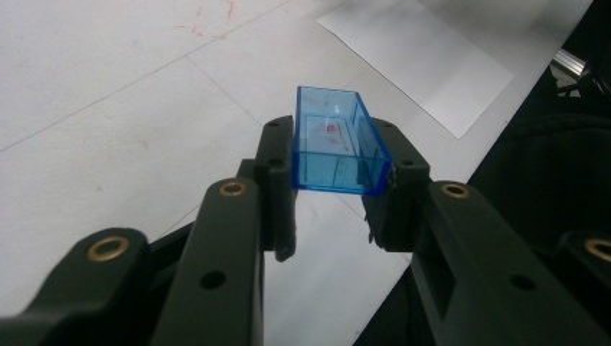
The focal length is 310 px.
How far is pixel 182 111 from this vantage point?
0.196 metres

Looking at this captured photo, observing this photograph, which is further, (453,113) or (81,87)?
(453,113)

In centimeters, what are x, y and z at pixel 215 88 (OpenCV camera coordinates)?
(-6.0, -5.6, 20.8)

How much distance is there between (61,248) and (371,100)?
0.205 m

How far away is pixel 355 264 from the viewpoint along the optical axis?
17.3cm

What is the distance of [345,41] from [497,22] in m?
0.172

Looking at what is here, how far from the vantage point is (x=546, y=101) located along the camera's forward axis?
0.294 metres

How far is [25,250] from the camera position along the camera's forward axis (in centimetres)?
14.6

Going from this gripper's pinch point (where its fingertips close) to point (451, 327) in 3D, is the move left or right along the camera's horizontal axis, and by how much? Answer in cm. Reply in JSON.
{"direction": "right", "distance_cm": 2.6}

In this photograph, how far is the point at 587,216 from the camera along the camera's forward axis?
21.0cm

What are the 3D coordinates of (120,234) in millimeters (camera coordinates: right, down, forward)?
(-38, 13, 64)

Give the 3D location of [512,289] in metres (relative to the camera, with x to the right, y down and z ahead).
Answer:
(0.035, 0.020, 0.053)

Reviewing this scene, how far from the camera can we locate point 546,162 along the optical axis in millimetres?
237

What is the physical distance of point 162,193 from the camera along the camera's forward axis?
17.0 cm

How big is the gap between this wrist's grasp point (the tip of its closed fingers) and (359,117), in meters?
0.028

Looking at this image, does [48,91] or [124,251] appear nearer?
[124,251]

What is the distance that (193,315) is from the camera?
48mm

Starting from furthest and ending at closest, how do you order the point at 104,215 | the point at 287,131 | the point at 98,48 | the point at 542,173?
the point at 542,173
the point at 98,48
the point at 104,215
the point at 287,131

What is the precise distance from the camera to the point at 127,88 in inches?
7.70

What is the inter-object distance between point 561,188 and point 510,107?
7.4 centimetres

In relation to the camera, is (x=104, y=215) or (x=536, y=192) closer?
(x=104, y=215)

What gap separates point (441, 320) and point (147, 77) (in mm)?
211

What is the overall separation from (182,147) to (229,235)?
136 millimetres

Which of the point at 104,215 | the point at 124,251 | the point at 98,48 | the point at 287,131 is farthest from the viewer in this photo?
the point at 98,48

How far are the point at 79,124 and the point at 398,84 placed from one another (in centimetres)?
21.6

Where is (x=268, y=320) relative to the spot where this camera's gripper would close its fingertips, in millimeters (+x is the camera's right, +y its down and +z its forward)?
(-23, 77, 45)

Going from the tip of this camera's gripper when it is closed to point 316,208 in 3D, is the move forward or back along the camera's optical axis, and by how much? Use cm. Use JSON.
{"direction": "forward", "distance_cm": 7.6}
